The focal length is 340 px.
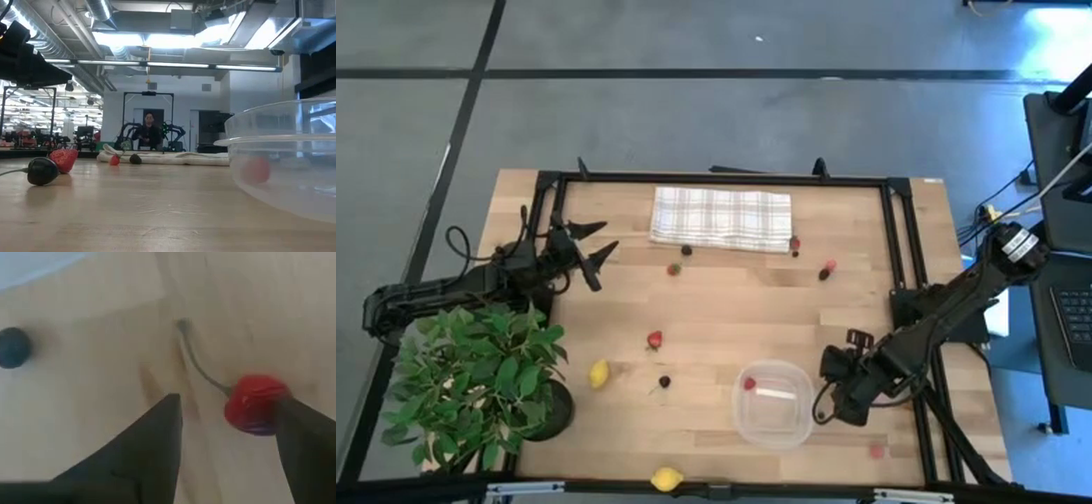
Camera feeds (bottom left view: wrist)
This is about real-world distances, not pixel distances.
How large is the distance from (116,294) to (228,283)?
0.042 metres

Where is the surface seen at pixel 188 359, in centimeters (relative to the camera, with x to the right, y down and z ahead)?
(0.8, -0.7, 13.0)

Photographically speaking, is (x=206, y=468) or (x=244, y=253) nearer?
(x=244, y=253)

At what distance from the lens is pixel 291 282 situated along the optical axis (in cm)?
11.9

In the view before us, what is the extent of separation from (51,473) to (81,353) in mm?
54

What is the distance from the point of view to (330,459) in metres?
0.068

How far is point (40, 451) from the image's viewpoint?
150mm

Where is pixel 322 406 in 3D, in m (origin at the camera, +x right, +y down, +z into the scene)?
(0.060, 0.011, 0.127)

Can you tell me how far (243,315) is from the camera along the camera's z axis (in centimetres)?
12.2

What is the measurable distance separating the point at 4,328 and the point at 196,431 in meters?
0.085

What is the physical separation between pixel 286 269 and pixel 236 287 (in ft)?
0.064

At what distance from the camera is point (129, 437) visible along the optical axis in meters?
0.075

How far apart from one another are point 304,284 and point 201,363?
0.160 ft

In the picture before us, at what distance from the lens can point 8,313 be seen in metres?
0.135

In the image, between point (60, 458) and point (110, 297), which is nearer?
point (110, 297)

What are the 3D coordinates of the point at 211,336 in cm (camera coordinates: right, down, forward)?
(1.7, -1.6, 12.6)

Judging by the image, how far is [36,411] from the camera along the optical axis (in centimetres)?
14.6

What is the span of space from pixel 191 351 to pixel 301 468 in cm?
6.1

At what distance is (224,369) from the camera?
0.131m

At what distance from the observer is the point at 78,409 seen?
14.4 cm
